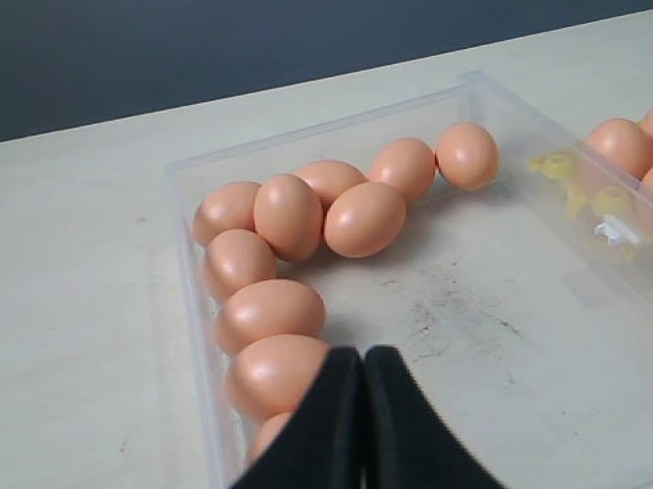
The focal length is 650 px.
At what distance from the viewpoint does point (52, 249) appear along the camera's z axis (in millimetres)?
474

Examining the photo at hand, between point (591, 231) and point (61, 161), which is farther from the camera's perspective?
point (61, 161)

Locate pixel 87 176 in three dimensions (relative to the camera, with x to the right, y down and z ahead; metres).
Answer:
(-0.199, -0.057, 0.555)

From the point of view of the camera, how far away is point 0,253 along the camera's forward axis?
0.48 m

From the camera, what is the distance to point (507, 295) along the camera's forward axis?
371 mm

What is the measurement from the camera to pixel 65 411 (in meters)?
0.35

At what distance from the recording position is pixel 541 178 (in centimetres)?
44.6

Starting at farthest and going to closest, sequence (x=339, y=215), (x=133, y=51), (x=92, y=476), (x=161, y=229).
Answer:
1. (x=133, y=51)
2. (x=161, y=229)
3. (x=339, y=215)
4. (x=92, y=476)

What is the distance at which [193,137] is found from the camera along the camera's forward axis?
0.60 metres

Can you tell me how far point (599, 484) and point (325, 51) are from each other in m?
0.84

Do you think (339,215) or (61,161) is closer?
(339,215)

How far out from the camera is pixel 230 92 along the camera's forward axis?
100.7cm

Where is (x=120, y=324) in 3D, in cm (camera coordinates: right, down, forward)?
(-12.3, 4.8, 40.1)

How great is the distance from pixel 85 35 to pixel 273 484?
92.1cm

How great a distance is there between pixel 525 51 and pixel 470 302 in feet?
1.26

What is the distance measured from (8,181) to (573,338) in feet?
1.52

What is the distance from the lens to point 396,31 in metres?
1.01

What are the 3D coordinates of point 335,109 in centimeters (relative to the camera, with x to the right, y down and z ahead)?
(0.9, -12.7, 61.1)

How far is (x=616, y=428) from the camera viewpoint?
0.963ft

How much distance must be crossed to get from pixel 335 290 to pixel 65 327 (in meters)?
0.16

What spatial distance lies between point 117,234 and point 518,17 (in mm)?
820

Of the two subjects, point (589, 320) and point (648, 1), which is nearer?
point (589, 320)

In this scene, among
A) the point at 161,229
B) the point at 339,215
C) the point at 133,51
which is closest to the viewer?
the point at 339,215
